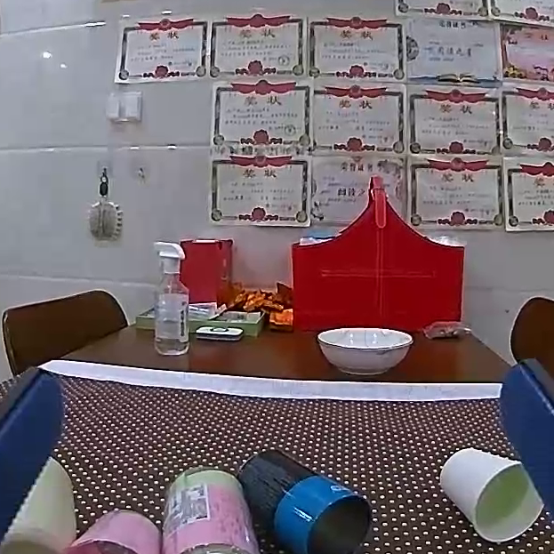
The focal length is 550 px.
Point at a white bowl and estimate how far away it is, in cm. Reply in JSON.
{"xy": [365, 351], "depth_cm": 89.4}
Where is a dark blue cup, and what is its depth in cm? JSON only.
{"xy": [310, 507], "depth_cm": 36.4}
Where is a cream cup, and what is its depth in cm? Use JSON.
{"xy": [35, 538], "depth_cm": 28.9}
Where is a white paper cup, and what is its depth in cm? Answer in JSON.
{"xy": [493, 493], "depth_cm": 39.1}
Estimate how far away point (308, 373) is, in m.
0.933
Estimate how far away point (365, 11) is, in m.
1.508
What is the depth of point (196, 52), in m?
1.558
